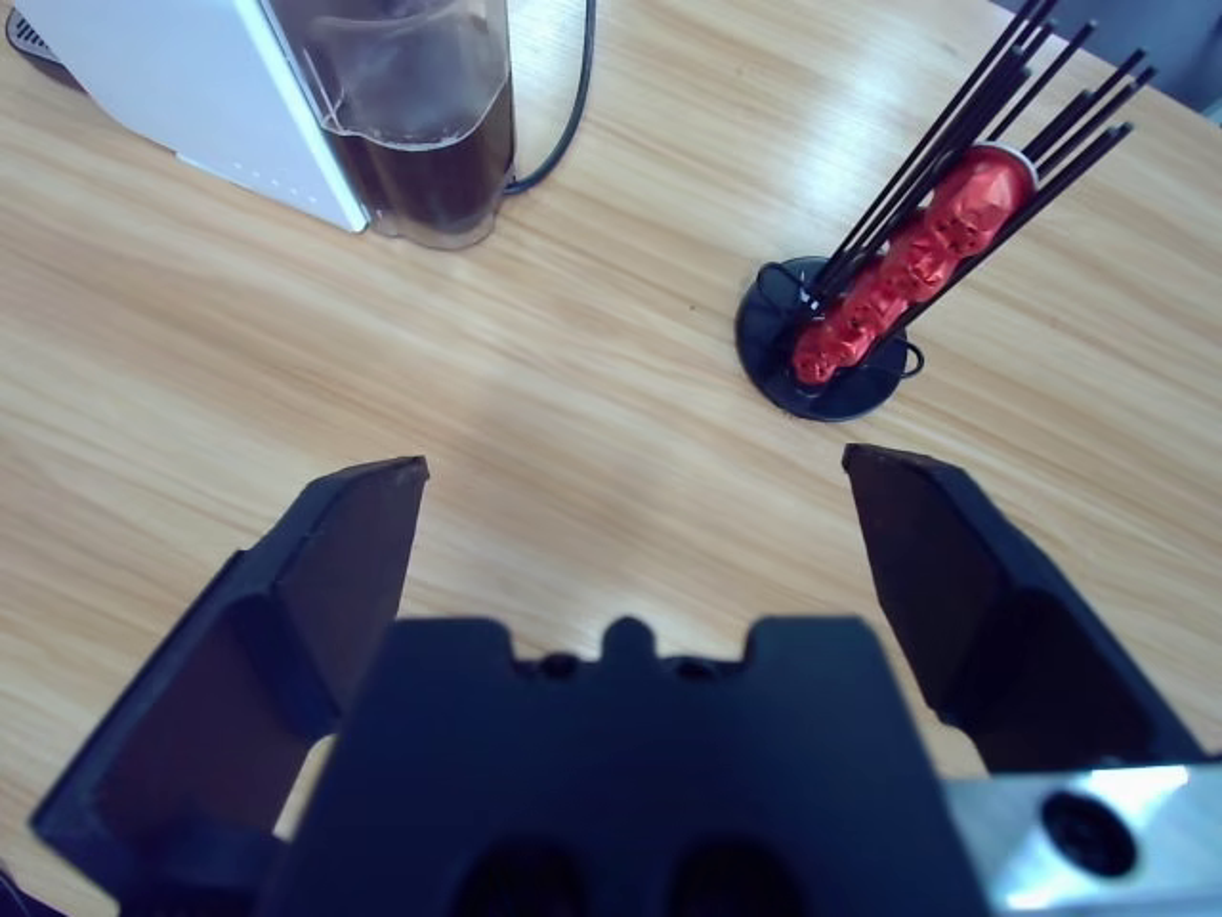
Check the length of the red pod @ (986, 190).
~14.8 cm
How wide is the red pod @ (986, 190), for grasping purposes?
~2.7 cm
